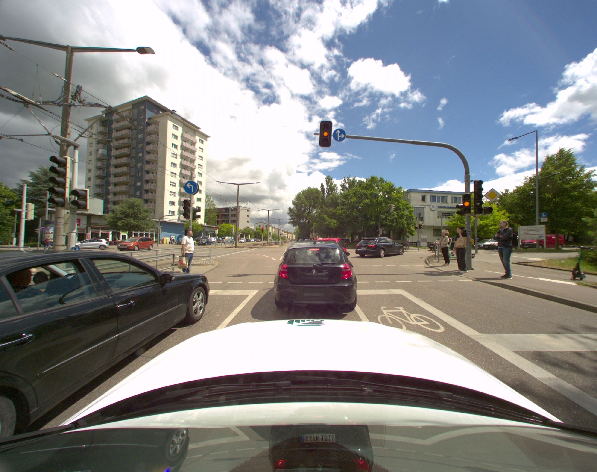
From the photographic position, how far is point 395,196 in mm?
34914

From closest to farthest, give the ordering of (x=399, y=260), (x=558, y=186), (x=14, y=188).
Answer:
(x=399, y=260), (x=558, y=186), (x=14, y=188)

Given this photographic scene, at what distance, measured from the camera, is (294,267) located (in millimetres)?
4437

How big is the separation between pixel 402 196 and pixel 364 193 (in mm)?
12151

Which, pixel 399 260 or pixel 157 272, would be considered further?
pixel 399 260

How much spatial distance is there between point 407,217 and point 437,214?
32.1ft

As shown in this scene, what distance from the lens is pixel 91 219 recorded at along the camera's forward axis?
44.8m

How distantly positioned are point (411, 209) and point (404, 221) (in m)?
3.46

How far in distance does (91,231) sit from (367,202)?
53.8m

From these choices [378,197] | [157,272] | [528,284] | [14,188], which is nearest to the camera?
[157,272]

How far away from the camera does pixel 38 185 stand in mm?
53956

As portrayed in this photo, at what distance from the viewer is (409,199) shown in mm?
42312

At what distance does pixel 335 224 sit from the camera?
4390cm

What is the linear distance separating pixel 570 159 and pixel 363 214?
22.8 m

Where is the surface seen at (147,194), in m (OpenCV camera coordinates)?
(-44.49, -11.49, 64.28)

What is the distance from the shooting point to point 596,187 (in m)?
17.1

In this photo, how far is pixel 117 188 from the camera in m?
65.6

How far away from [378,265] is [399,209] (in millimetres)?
27846

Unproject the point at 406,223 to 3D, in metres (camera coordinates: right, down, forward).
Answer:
(15.97, -1.74, 34.33)

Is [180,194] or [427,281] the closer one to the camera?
[427,281]

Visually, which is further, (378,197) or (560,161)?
(378,197)

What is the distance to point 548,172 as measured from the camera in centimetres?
1870

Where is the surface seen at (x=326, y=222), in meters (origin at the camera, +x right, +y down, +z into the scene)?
(4.87, -2.45, 45.42)
